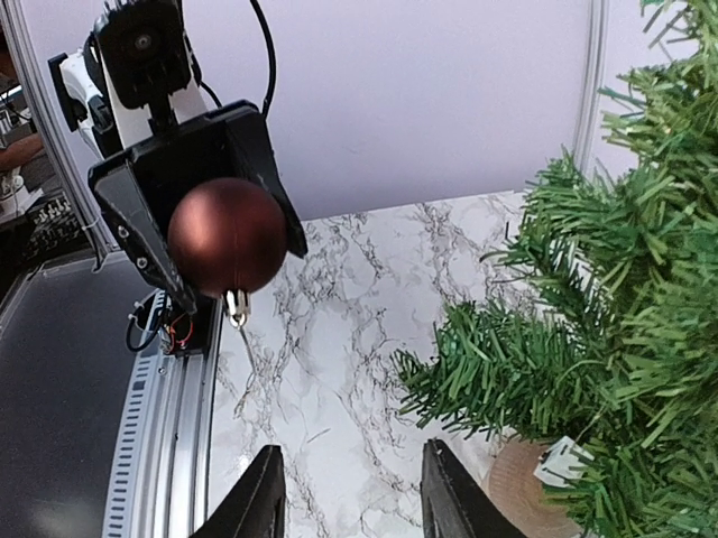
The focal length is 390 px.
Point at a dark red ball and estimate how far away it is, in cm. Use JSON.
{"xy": [228, 226], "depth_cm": 13.0}
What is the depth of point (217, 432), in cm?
38.8
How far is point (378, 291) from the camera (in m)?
0.537
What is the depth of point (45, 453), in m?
0.359
